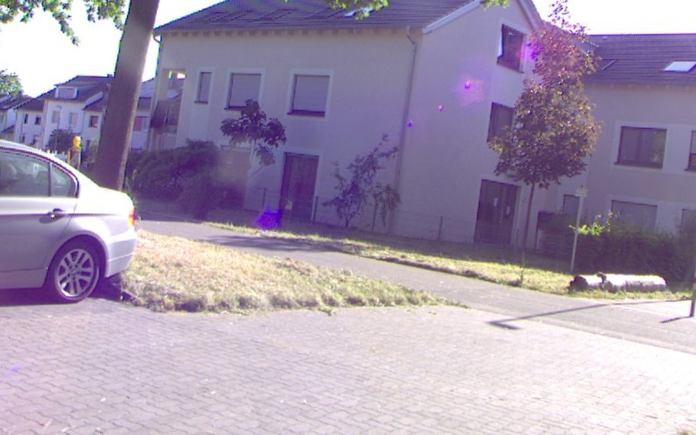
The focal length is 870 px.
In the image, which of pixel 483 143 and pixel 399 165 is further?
pixel 483 143

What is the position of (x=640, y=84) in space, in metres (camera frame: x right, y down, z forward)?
(11.29, -4.98, 33.53)

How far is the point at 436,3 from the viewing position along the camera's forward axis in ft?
103

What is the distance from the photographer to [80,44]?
65.1ft

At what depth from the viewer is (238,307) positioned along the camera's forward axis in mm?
9214

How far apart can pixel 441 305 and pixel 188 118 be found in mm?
26692

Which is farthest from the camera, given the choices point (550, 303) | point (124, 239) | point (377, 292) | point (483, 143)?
point (483, 143)

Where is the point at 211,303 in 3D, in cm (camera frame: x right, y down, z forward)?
(-141, 84, 897)

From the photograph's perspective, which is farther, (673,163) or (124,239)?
(673,163)

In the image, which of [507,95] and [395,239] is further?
[507,95]

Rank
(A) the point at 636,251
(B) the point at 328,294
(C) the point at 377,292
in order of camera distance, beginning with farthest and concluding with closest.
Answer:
(A) the point at 636,251
(C) the point at 377,292
(B) the point at 328,294

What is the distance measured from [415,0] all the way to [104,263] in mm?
25976

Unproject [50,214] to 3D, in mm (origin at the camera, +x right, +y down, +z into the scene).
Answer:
(-2713, -28, 7923)

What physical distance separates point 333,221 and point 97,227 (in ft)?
74.7

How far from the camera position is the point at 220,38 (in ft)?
118

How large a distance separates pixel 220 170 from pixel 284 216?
12.3 feet

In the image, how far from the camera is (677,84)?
32635 mm

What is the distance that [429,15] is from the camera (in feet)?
98.2

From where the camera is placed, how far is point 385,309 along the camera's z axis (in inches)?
429

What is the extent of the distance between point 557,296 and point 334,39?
18.7 m

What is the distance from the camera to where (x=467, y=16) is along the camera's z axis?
30.7 metres

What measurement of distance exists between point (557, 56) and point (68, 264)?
22.3 meters

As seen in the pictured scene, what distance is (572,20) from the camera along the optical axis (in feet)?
91.2
